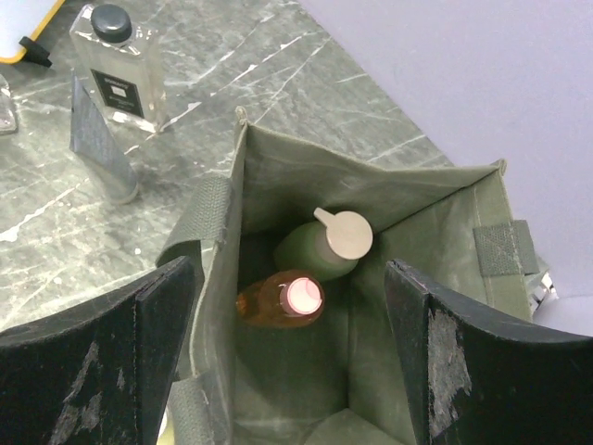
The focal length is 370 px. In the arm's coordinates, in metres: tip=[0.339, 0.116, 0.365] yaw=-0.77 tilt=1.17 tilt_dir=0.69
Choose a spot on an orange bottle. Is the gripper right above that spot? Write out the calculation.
Orange bottle: pixel (287, 300)
Spot straight below the gripper: (235, 301)
Error right in the image ≈ 0.032 m
Error up in the image ≈ -0.007 m
Image right, in the arm's axes = (cos(yaw), sin(yaw)) = (cos(-0.77), sin(-0.77)) = (0.718, -0.696)
Image up, in the arm's axes = (-sin(yaw), cos(yaw)) = (0.696, 0.718)
Move = error right · image right + error up · image up = 0.032 · (0.718, -0.696) + (-0.007) · (0.696, 0.718) = (0.018, -0.027) m
New position = tip + move = (0.339, 0.116) + (0.018, -0.027) = (0.357, 0.089) m
Distance to move = √(0.018² + (-0.027)²) = 0.032 m
Lined up (within 0.02 m)? 0.032 ≥ 0.02, so no
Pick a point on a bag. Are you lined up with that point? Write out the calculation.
Bag: pixel (321, 382)
Spot straight below the gripper: (235, 301)
Error right in the image ≈ 0.125 m
Error up in the image ≈ -0.100 m
Image right, in the arm's axes = (cos(yaw), sin(yaw)) = (cos(-0.77), sin(-0.77)) = (0.718, -0.696)
Image up, in the arm's axes = (-sin(yaw), cos(yaw)) = (0.696, 0.718)
Move = error right · image right + error up · image up = 0.125 · (0.718, -0.696) + (-0.100) · (0.696, 0.718) = (0.020, -0.159) m
New position = tip + move = (0.339, 0.116) + (0.020, -0.159) = (0.359, -0.043) m
Distance to move = √(0.020² + (-0.159)²) = 0.160 m
Lined up (within 0.02 m)? 0.160 ≥ 0.02, so no
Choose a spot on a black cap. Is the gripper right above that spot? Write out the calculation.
Black cap: pixel (109, 19)
Spot straight below the gripper: (235, 301)
Error right in the image ≈ -0.146 m
Error up in the image ≈ 0.258 m
Image right, in the arm's axes = (cos(yaw), sin(yaw)) = (cos(-0.77), sin(-0.77)) = (0.718, -0.696)
Image up, in the arm's axes = (-sin(yaw), cos(yaw)) = (0.696, 0.718)
Move = error right · image right + error up · image up = -0.146 · (0.718, -0.696) + 0.258 · (0.696, 0.718) = (0.075, 0.287) m
New position = tip + move = (0.339, 0.116) + (0.075, 0.287) = (0.414, 0.403) m
Distance to move = √(0.075² + 0.287²) = 0.297 m
Lined up (within 0.02 m)? 0.297 ≥ 0.02, so no
